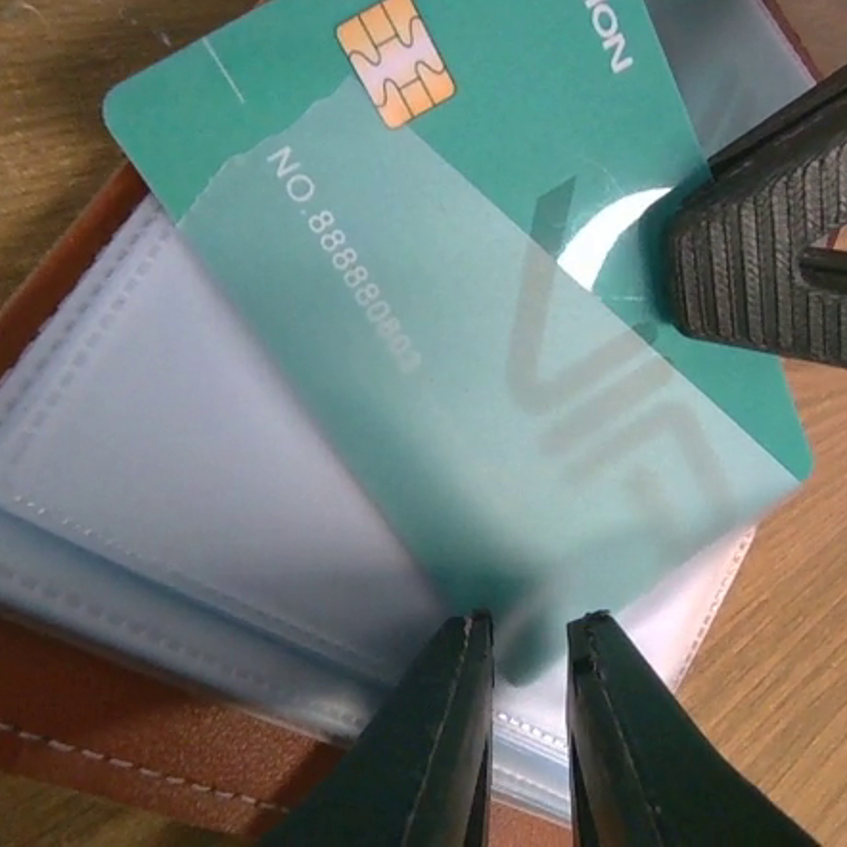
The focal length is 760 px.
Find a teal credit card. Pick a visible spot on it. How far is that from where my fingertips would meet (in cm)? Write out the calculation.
Where the fingertips would meet: at (528, 664), depth ≈ 9.5 cm
Teal credit card: at (420, 161), depth ≈ 8.0 cm
Ahead = object depth - fingertip depth = 8.0 - 9.5 = -1.5 cm
Right of the fingertips ≈ -1.2 cm
Down from the fingertips ≈ -5.9 cm
Total distance = √(ahead² + right² + down²) = √((-1.5)² + (-1.2)² + (-5.9)²) = 6.2 cm
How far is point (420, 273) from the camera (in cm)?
8.3
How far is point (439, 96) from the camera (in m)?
0.079
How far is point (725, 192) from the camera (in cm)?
8.4
